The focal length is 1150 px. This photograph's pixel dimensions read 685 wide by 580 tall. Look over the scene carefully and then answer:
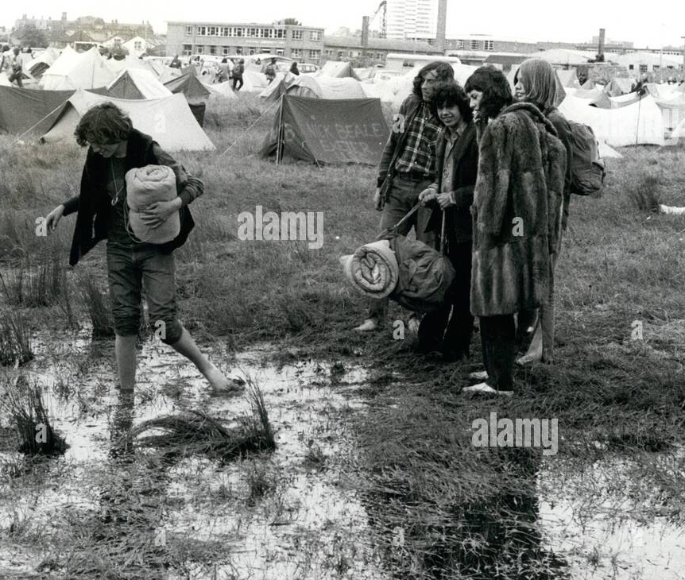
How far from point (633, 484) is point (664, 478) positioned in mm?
141

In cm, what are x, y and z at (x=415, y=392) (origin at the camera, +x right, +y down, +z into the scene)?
(38, 54, 605)

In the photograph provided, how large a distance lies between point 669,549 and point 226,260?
223 inches

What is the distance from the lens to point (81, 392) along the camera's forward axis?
19.7 feet

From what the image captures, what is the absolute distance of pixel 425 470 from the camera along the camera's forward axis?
4.88 metres

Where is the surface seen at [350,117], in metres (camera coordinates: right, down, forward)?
(0.12, -2.73, 18.18)

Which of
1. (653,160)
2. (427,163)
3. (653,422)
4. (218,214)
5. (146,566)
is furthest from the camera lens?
(653,160)

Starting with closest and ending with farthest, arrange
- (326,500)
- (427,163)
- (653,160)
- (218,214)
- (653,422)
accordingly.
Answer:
(326,500)
(653,422)
(427,163)
(218,214)
(653,160)

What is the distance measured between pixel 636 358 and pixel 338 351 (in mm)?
1720

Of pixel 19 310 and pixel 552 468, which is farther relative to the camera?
pixel 19 310

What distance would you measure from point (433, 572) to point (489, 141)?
7.38 feet

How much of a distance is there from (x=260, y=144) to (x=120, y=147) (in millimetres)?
13496

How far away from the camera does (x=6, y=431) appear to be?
17.3ft

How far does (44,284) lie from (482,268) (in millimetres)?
3671

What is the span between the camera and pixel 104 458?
16.4 feet

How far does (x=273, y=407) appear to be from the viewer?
229 inches

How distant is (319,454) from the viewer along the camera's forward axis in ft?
16.8

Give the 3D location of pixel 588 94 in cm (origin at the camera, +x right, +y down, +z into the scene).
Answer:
(654, -520, 3084)

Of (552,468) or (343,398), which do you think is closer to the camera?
(552,468)

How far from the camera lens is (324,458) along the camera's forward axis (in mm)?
5083

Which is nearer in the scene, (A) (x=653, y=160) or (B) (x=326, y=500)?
(B) (x=326, y=500)

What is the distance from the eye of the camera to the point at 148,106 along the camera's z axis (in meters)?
18.0

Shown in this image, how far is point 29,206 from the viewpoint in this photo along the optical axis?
38.4 feet
